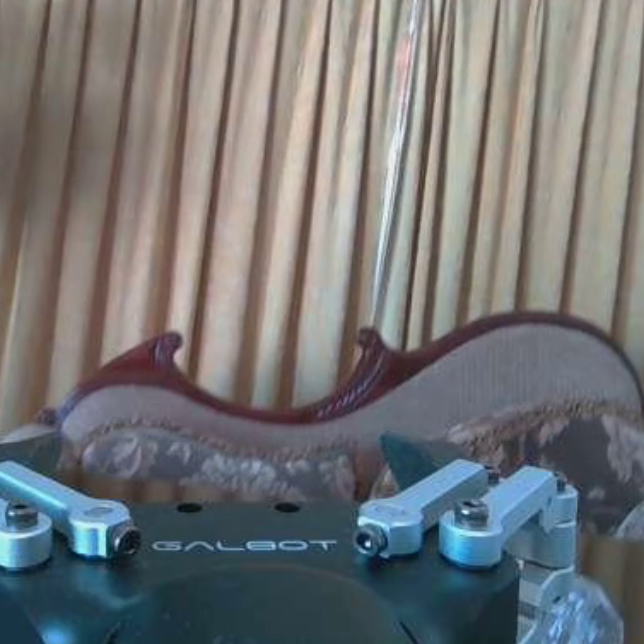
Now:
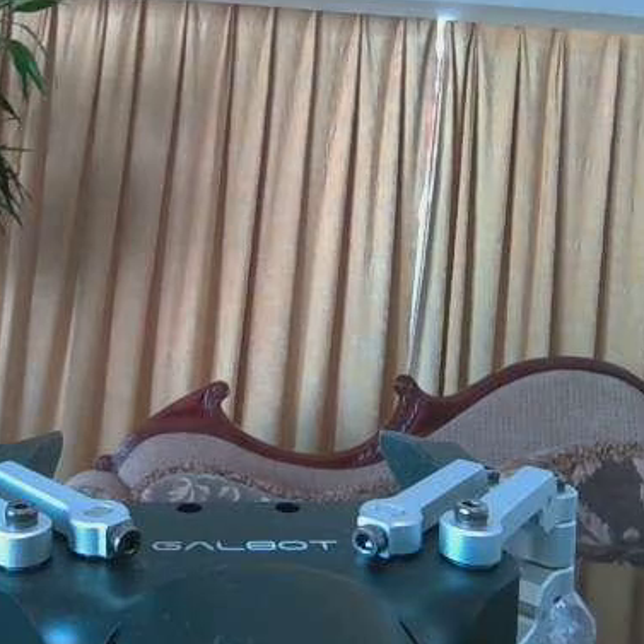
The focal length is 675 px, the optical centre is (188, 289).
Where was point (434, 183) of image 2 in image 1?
[405, 128]
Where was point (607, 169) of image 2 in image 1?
[582, 119]
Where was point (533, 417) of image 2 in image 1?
[500, 373]
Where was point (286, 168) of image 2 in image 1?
[249, 107]
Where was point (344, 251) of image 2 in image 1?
[308, 198]
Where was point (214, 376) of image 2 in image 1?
[167, 327]
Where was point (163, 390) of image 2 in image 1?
[114, 341]
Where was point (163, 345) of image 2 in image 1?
[115, 294]
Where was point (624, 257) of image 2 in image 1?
[595, 211]
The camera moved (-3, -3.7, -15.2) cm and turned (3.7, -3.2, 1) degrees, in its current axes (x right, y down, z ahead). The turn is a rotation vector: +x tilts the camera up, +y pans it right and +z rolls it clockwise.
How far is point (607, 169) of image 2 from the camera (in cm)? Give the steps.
Match in image 1: (582, 119)
Lens distortion: small
With the camera's turn undone = (582, 119) rotated by (-3.7, 3.2, -1) degrees = (625, 152)
Shift in x = 625 - 607 = 18 px
Pixels from centre = 625 - 188 = 437 px
Depth = (focal length · move right - pixels from centre · move ahead) / shift = (675 · (-3) - 437 · (-15.2)) / 18 = (-2025 - (-6642.4)) / 18 = 4617.4 / 18 = 256.5 cm
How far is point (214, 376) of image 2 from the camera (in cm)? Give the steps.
Match in image 1: (167, 327)
Lens distortion: small
With the camera's turn undone = (167, 327) rotated by (-3.7, 3.2, -1) degrees = (206, 371)
Shift in x = 206 - 214 = -8 px, too small to triangulate
Depth ≈ 257.0 cm
